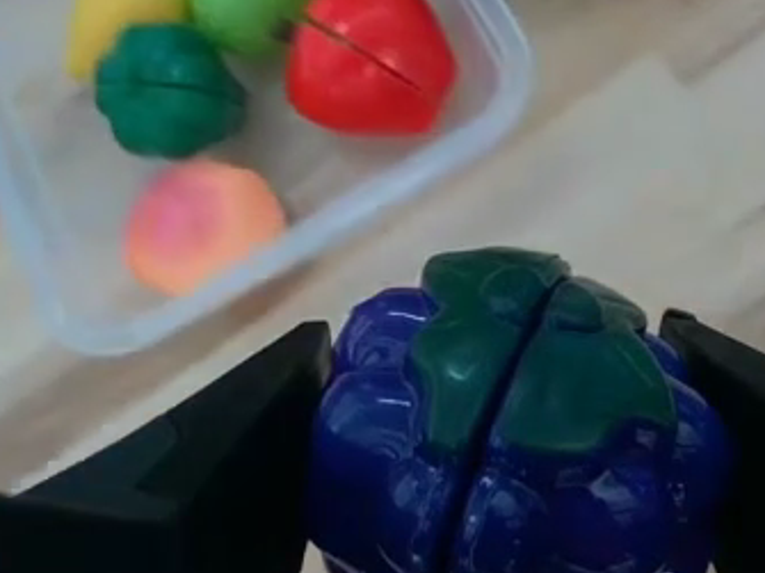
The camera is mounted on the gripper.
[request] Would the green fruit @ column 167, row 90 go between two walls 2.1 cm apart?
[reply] no
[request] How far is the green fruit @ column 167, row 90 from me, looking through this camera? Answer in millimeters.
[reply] roughly 250 mm
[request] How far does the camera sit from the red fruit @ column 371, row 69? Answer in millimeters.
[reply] roughly 241 mm
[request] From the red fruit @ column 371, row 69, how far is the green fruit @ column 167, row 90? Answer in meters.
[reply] roughly 0.070 m
